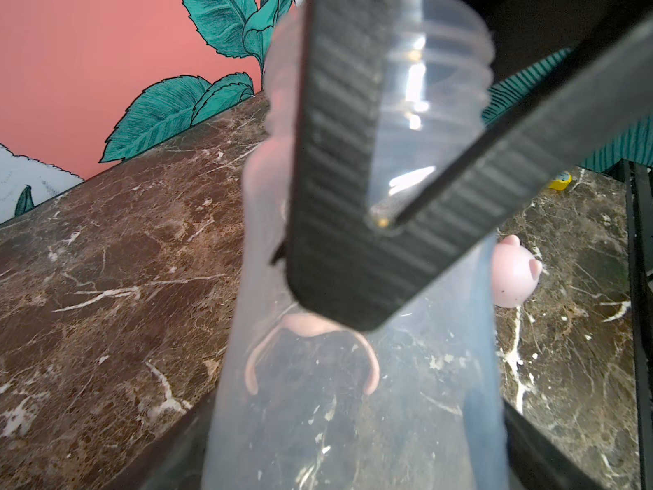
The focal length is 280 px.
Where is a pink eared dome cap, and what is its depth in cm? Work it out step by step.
Position in the image: (515, 275)
Opposite edges: (516, 306), (518, 237)
Span in the image = sqrt((518 - 516)^2 + (306 - 237)^2) = 69 px
Actual span: about 7.4 cm
Depth = focal length * actual span / span in the image = 280 * 7.4 / 69 = 30.0 cm
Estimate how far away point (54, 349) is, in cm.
26.4
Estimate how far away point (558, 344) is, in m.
0.30
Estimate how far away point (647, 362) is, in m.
0.30
